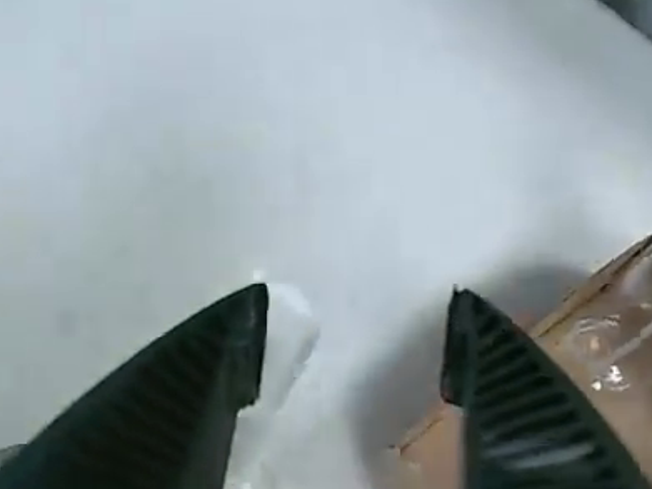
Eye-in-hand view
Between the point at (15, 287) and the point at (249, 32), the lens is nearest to the point at (15, 287).
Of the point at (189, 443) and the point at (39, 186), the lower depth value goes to the point at (189, 443).
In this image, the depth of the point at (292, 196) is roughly 38.1 centimeters.
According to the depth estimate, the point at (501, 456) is 9.2 centimeters from the camera.
